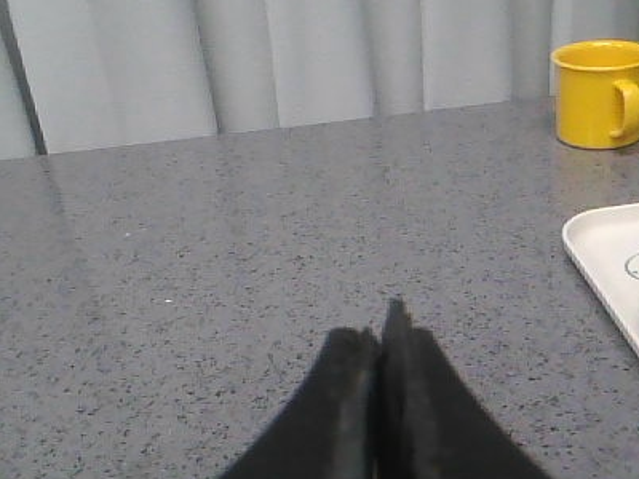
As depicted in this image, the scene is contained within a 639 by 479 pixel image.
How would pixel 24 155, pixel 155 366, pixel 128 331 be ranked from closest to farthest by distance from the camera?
1. pixel 155 366
2. pixel 128 331
3. pixel 24 155

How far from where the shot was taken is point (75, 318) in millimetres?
472

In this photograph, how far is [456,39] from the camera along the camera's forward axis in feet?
2.294

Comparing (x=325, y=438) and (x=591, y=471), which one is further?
(x=591, y=471)

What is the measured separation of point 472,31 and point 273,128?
20.3 cm

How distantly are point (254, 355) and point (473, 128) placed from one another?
0.348 m

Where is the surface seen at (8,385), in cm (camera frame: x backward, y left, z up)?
(-42.2, 15.8, -7.4)

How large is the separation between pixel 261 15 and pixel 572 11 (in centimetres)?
27.9

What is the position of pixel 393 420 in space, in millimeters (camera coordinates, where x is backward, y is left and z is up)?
(-100, -10, -23)

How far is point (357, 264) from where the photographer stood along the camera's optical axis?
0.489m

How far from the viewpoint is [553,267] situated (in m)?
0.456

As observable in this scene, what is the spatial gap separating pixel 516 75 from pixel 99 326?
459 millimetres

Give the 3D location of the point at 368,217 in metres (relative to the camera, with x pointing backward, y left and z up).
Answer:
(-0.545, -0.034, 0.015)

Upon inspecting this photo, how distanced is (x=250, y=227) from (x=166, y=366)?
155mm

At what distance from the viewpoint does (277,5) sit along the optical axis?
672 millimetres

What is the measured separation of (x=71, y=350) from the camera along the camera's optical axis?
44.4 cm

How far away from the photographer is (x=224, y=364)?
41.4 centimetres

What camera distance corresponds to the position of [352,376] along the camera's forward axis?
0.104m

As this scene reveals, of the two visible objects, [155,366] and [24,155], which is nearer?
[155,366]

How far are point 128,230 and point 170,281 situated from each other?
0.303 feet

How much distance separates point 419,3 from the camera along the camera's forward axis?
68.9 cm

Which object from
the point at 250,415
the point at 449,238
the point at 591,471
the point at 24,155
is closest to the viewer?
the point at 591,471

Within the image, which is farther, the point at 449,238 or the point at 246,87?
the point at 246,87
